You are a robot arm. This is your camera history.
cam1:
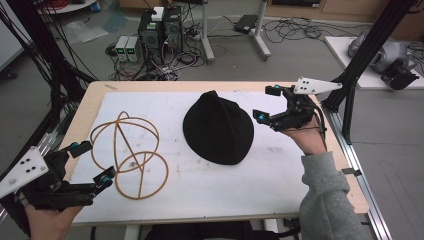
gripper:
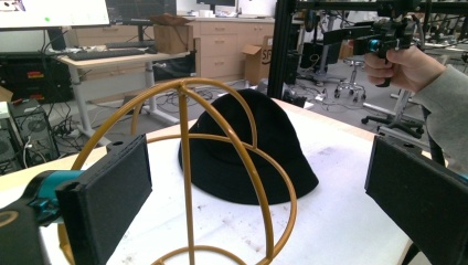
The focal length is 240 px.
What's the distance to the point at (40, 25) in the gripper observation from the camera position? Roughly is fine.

About 1.4 m.

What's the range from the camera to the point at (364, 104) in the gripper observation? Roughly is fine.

I'd estimate 2.7 m.

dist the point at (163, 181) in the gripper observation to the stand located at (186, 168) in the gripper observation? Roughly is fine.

roughly 0.3 m

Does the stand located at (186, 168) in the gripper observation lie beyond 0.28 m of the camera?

no

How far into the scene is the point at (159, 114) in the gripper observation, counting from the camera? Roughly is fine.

2.2 m or so.

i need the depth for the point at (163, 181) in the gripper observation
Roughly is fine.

0.5 m or so.

